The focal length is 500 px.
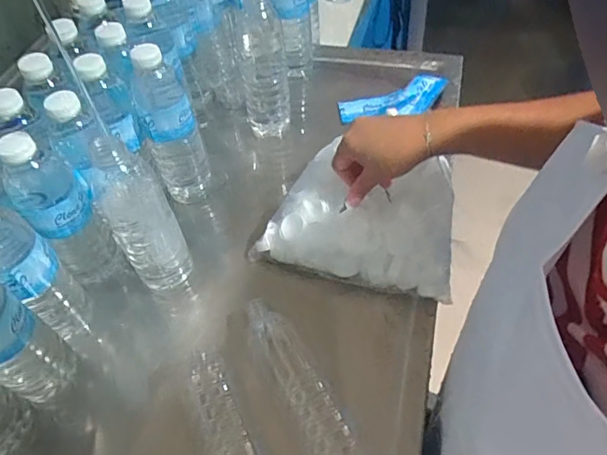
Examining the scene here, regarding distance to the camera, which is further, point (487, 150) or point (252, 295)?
point (252, 295)

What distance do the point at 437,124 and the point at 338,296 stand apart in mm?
223

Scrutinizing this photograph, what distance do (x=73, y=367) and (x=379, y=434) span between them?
32.5 centimetres

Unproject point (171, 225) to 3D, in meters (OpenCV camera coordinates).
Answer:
(-0.137, -0.002, 0.519)

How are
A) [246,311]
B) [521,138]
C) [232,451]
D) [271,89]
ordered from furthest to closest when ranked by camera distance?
1. [271,89]
2. [246,311]
3. [521,138]
4. [232,451]

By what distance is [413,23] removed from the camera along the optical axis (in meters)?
1.709

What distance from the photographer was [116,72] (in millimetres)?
564

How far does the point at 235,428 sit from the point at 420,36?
1.663 m

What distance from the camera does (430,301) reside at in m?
0.537

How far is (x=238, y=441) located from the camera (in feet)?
1.397

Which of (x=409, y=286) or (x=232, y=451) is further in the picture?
(x=409, y=286)

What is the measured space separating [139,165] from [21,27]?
1.530 feet

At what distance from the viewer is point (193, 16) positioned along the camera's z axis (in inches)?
27.37

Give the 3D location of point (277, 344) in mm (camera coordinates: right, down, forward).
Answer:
(-26, 119, 508)

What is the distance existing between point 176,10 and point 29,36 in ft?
0.851

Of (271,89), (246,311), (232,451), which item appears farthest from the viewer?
(271,89)

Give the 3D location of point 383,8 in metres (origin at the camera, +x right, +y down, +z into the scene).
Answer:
(0.248, -0.678, 1.539)

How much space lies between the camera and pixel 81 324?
1.822ft

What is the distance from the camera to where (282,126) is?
2.394 ft

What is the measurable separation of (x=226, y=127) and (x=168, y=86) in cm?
16.7

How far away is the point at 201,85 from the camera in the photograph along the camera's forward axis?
755 millimetres

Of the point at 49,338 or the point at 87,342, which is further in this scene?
the point at 87,342

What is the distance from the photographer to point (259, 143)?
740 millimetres
